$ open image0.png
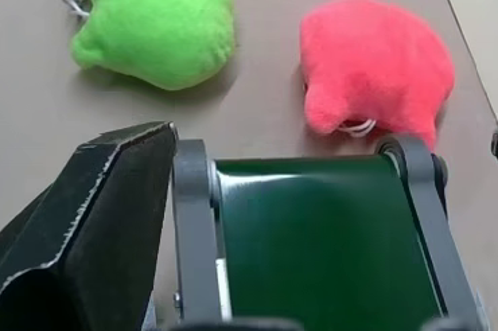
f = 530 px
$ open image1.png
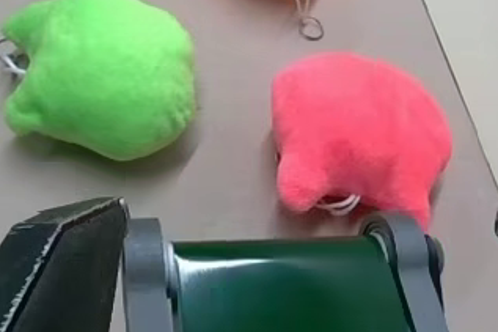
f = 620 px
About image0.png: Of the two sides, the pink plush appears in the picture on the right.
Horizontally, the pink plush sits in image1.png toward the right.
